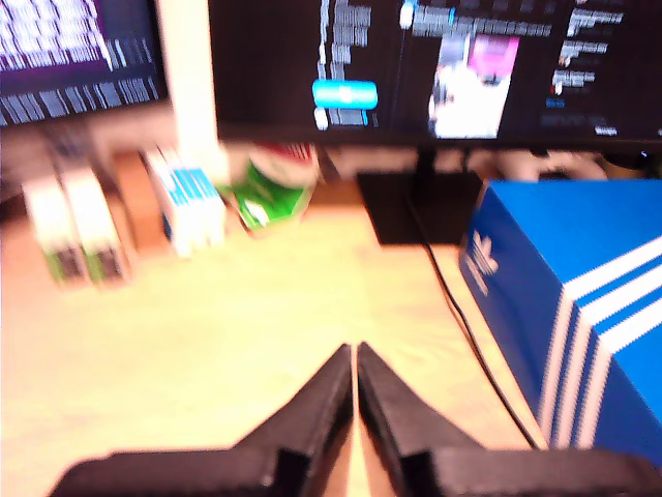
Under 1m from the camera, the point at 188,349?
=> yes
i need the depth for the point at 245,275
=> around 0.497m
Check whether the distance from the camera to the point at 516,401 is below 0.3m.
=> no
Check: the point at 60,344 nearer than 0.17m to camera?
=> no
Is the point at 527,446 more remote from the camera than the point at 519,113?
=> no
